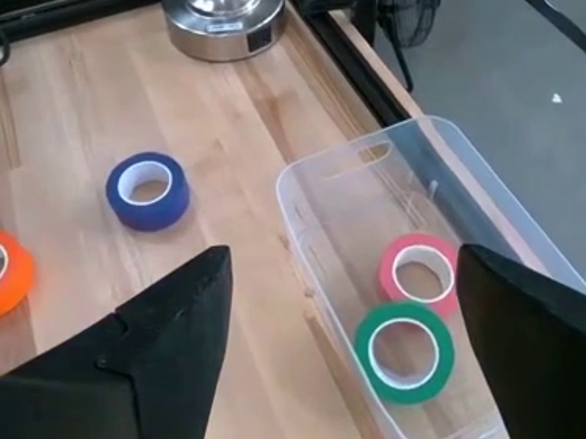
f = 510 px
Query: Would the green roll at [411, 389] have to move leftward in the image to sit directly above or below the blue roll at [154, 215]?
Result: yes
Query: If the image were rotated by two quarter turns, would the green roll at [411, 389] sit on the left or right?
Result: left
